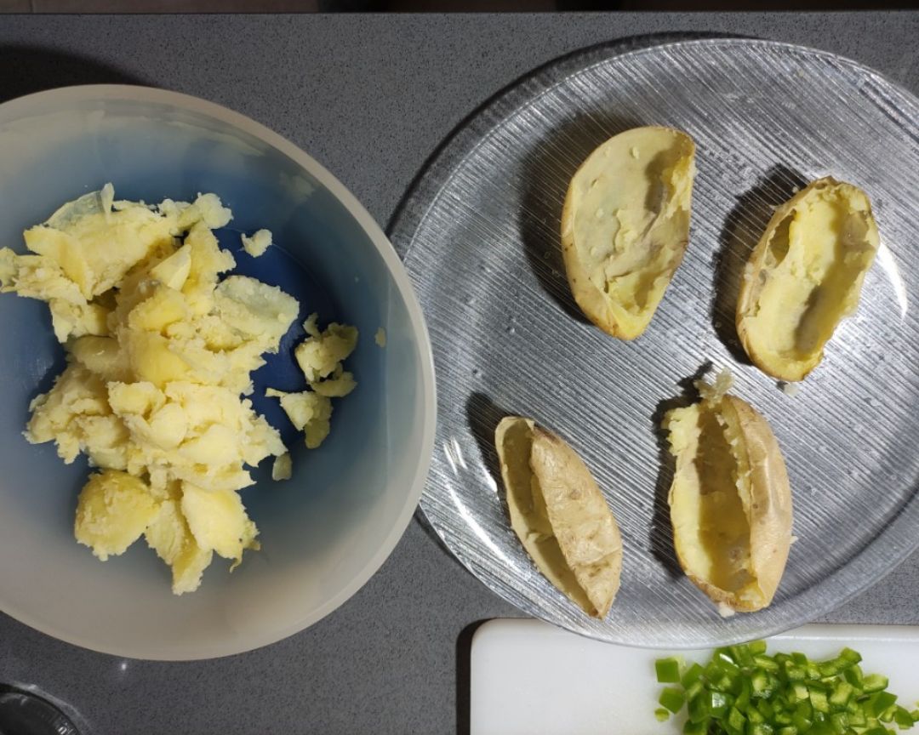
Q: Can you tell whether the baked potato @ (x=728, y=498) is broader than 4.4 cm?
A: Yes
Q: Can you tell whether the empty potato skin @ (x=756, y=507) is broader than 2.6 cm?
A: Yes
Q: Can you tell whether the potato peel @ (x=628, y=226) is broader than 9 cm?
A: No
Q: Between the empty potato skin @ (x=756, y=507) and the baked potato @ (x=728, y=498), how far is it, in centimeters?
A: 2.4 cm
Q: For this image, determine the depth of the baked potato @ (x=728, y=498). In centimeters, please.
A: 53.2 cm
